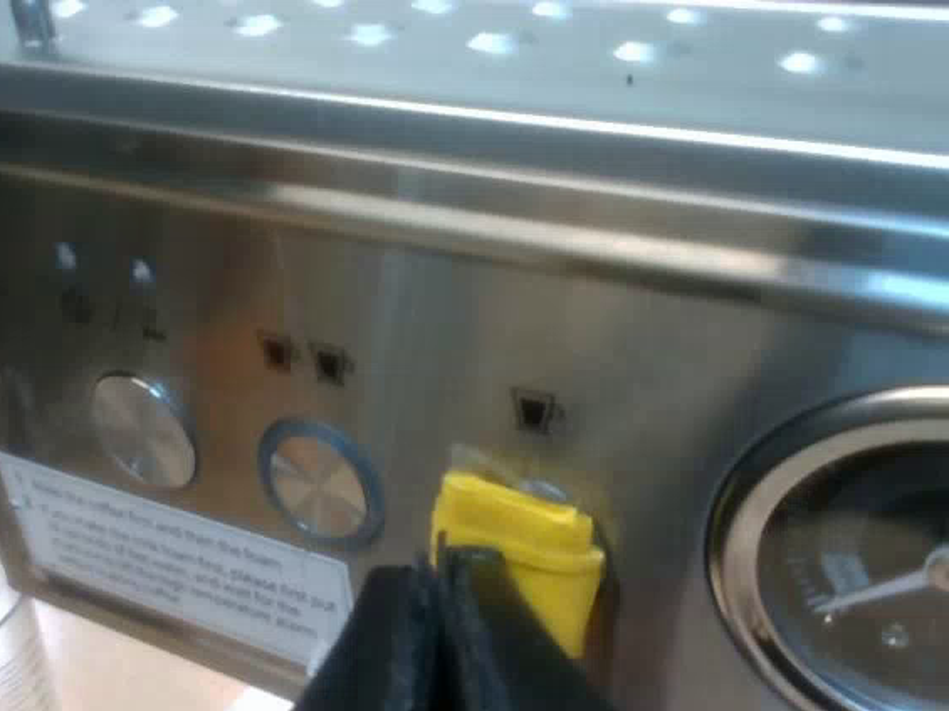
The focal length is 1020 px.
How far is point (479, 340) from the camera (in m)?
0.113
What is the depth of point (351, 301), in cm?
11.9
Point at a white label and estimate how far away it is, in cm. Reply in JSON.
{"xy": [177, 563], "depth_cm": 16.2}
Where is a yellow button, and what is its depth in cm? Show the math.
Location: (519, 538)
Edges: (441, 488), (596, 598)
Size in pixels = √((596 − 441)² + (598 − 488)²) = 190 px
Actual size ≈ 2.2 cm
Depth = focal length × actual size ÷ size in pixels = 1020 × 2.2 ÷ 190 = 11.8 cm
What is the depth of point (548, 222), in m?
0.103
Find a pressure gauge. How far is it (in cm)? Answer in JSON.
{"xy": [865, 589], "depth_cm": 10.9}
